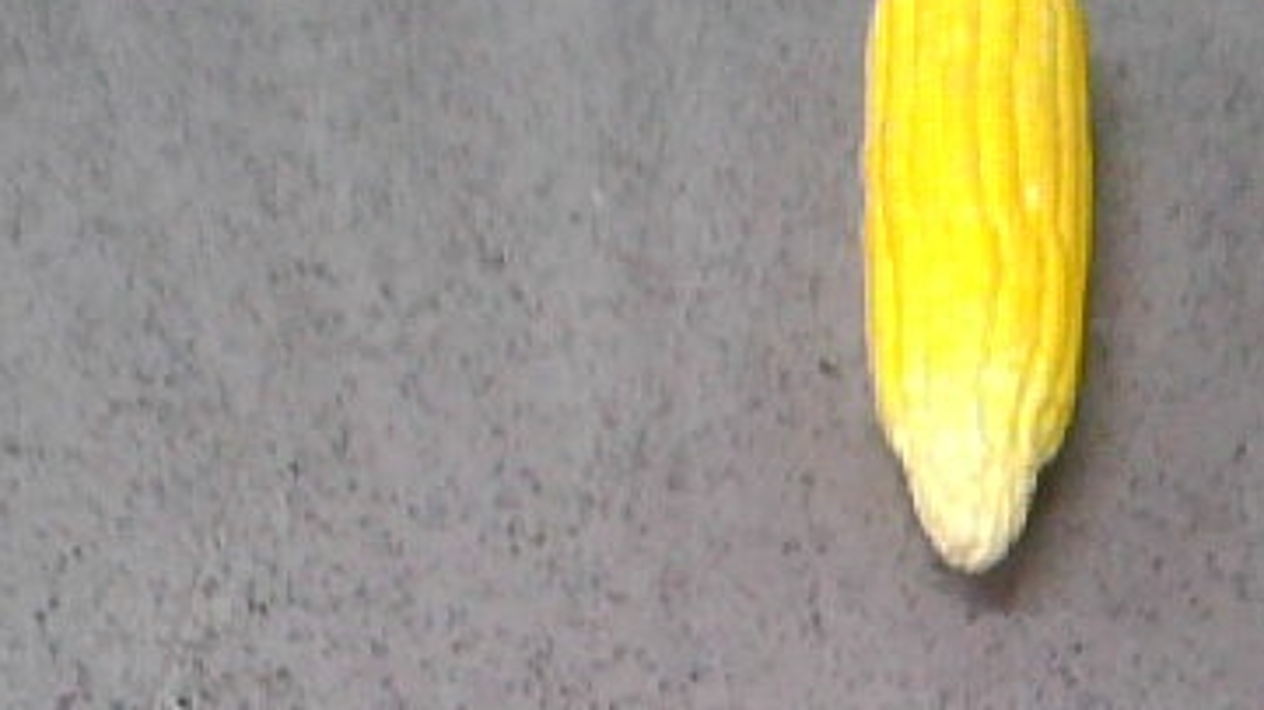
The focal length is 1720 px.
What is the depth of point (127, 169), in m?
0.432
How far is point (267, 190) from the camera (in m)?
0.426
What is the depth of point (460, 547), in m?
0.352
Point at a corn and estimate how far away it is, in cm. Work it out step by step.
Pixel: (978, 64)
Endpoints: (866, 250), (1090, 250)
Span in pixels = 1090 − 866 = 224 px
Physical span ≈ 4.6 cm
Distance = focal length × physical span ÷ span in pixels = 1720 × 4.6 ÷ 224 = 35.3 cm
